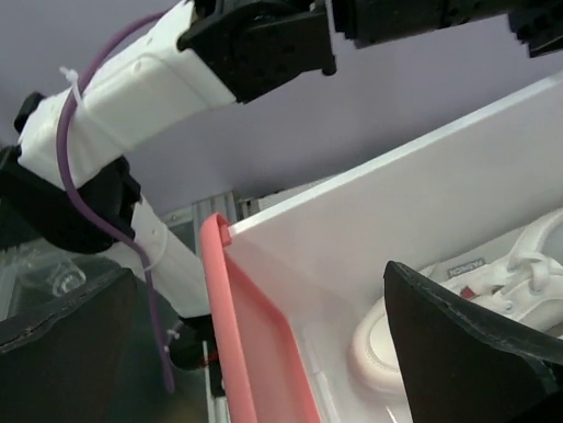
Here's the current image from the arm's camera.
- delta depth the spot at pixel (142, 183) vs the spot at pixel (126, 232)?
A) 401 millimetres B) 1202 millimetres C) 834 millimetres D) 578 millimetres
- A) 401 millimetres
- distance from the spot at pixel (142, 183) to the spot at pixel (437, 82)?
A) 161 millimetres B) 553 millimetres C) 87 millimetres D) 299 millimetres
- B) 553 millimetres
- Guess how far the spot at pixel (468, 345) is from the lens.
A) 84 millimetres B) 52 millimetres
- A) 84 millimetres
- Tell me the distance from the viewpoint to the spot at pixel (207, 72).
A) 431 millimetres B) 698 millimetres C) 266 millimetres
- C) 266 millimetres
